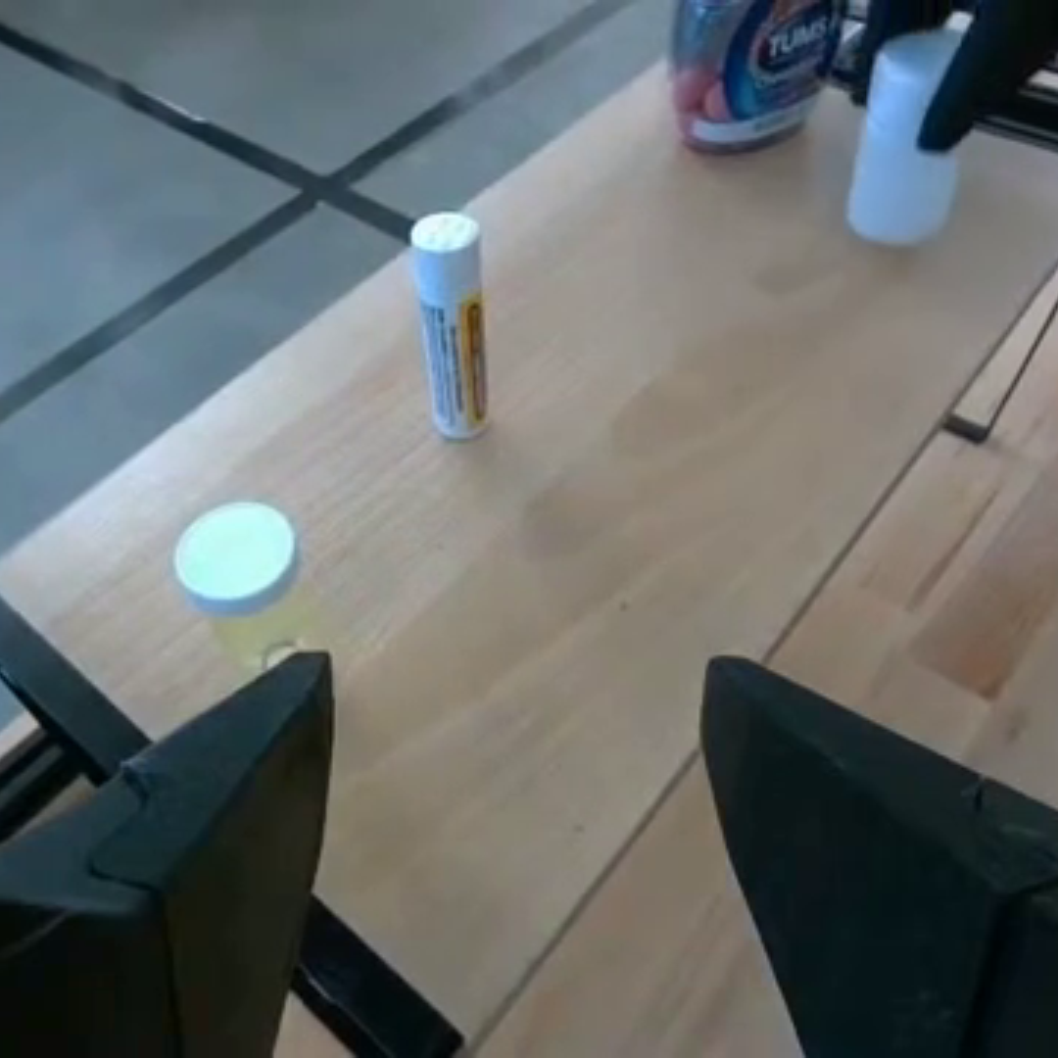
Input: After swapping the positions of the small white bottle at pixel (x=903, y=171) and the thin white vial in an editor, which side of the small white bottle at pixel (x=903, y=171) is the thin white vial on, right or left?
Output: right
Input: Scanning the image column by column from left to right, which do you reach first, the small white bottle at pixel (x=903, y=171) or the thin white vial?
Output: the thin white vial
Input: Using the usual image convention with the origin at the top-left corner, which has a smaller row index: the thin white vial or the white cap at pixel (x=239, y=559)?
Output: the thin white vial
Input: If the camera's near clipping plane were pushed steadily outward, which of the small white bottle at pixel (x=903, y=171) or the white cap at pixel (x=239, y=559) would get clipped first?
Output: the white cap
